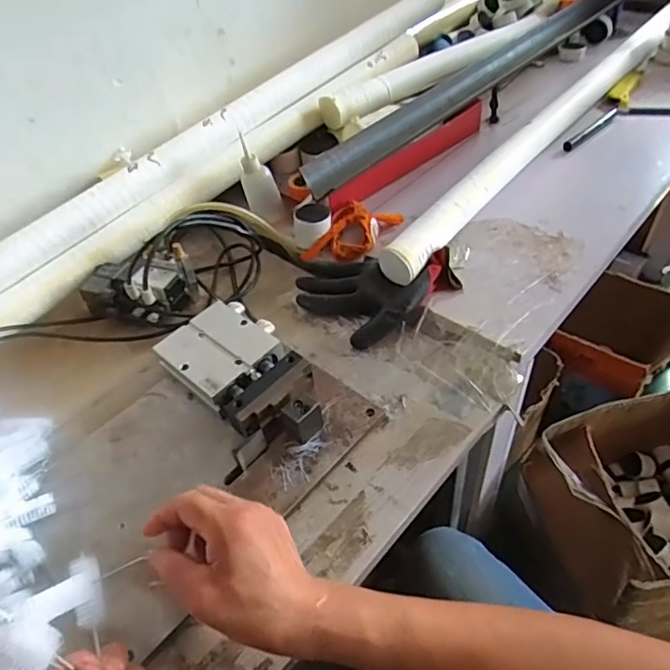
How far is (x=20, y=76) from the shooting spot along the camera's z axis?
0.649 metres

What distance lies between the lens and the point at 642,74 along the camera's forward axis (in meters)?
1.064

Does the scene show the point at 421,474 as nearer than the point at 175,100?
Yes

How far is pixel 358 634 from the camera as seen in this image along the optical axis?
1.100ft

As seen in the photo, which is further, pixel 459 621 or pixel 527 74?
pixel 527 74

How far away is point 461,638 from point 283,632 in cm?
11.3

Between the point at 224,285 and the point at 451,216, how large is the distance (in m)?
0.321

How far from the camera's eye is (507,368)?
566 mm

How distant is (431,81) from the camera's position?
2.933 ft

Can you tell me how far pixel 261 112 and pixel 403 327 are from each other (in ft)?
1.421

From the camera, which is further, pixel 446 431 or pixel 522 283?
pixel 522 283

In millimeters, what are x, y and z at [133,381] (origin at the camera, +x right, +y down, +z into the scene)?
(-242, 56, 633)

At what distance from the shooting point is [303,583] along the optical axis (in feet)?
1.188

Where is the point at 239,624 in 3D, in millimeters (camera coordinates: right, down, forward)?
(-62, 187, 340)

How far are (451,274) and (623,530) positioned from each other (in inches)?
19.87

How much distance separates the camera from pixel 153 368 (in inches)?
25.24

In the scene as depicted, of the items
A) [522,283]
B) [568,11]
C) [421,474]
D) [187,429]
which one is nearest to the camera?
[421,474]

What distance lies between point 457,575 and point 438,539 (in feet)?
0.200

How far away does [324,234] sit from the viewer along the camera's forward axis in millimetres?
720

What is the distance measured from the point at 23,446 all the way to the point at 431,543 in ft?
1.467

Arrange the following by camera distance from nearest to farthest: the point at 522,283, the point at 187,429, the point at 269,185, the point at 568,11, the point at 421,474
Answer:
1. the point at 421,474
2. the point at 187,429
3. the point at 522,283
4. the point at 269,185
5. the point at 568,11

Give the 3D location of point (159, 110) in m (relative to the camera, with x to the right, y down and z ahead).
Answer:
(-0.267, -0.340, 0.799)

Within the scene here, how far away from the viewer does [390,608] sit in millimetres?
354
